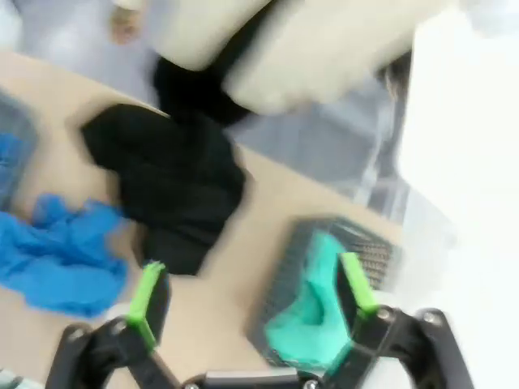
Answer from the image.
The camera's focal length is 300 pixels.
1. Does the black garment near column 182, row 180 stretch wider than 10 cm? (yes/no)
Yes.
